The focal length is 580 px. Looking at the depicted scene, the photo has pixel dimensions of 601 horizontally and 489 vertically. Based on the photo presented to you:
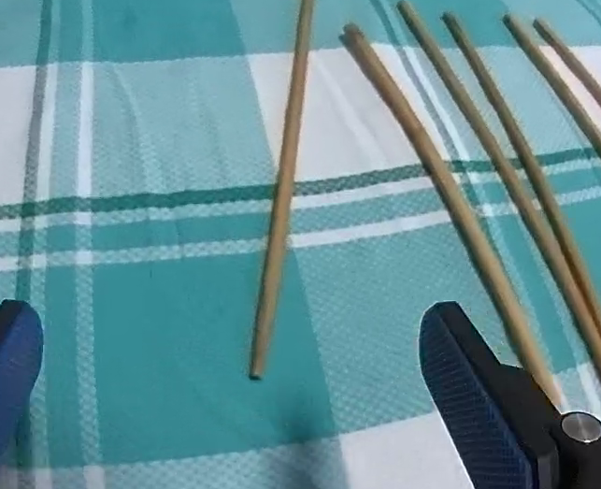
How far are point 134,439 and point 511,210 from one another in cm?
17.3

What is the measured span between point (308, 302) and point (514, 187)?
0.108m

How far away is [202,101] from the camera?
0.787 ft

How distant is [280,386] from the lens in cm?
18.3

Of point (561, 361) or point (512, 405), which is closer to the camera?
point (512, 405)

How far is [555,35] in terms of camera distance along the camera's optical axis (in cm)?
30.9

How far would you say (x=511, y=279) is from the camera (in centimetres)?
21.8

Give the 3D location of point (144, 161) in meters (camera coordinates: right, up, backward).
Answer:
(-0.061, 0.032, -0.219)

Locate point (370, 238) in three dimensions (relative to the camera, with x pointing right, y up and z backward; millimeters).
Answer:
(27, 2, -219)

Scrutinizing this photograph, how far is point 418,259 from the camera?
217 millimetres

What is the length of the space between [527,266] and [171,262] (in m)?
0.139

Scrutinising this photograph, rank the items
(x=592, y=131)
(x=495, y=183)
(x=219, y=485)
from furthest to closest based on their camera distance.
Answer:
(x=592, y=131)
(x=495, y=183)
(x=219, y=485)

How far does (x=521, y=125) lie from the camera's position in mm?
266

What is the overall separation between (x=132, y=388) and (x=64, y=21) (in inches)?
7.31

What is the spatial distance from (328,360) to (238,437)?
1.55 inches

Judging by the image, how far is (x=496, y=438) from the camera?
0.282 feet

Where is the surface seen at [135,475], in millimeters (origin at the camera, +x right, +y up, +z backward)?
(-47, -71, -160)

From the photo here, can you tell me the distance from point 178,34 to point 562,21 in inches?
9.57

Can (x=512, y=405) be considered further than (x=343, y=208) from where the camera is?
No

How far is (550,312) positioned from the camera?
214 millimetres

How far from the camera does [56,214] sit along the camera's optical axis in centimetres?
19.9

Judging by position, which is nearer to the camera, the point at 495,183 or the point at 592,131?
the point at 495,183

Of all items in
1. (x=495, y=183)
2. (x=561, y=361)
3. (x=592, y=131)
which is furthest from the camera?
(x=592, y=131)
